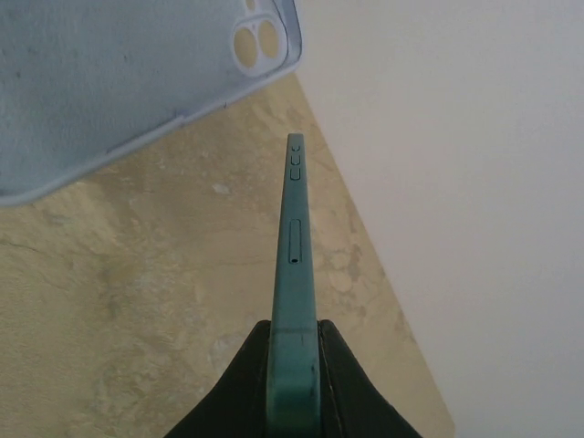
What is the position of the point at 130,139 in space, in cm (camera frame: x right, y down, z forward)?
(-5.2, -2.5, 11.4)

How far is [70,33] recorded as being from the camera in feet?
0.33

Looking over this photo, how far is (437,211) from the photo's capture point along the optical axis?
1.311ft

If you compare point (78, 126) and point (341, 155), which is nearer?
point (78, 126)

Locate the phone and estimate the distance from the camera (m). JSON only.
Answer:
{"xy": [294, 247], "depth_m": 0.102}

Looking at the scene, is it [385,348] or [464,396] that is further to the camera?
[464,396]

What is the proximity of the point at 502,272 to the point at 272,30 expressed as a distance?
0.36 metres

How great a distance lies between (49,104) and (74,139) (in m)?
0.01

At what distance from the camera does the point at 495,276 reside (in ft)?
1.31

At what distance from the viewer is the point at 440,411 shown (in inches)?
19.77

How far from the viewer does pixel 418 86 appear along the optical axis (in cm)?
35.2

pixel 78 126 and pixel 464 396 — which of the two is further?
pixel 464 396

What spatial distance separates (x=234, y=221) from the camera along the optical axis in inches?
11.18

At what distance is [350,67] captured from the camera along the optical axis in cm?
37.8

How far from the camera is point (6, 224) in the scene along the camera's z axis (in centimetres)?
16.9

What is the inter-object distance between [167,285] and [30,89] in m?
0.15

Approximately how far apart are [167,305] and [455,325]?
37.8 centimetres

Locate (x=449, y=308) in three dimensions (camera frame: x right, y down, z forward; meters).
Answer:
(0.198, 0.116, 0.448)
